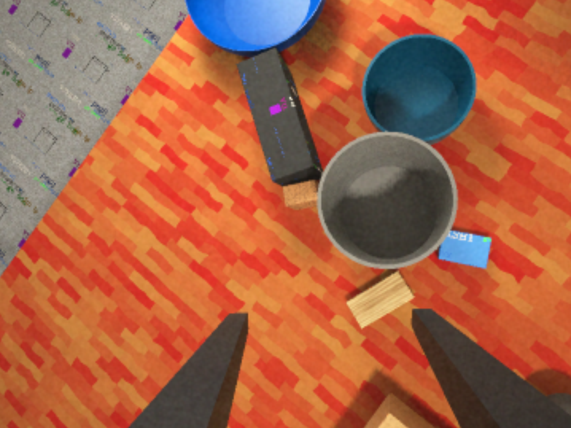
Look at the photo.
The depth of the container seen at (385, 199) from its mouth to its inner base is 5.8 inches.
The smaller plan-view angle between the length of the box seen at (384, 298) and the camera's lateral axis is 32 deg.
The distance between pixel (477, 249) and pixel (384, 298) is 5.0 inches.
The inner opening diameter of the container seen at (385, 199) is 4.9 inches.
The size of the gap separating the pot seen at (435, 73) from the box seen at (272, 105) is 3.0 inches.
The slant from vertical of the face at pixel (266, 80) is 90 deg.
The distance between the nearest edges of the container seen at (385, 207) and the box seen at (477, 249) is 0.3 inches.
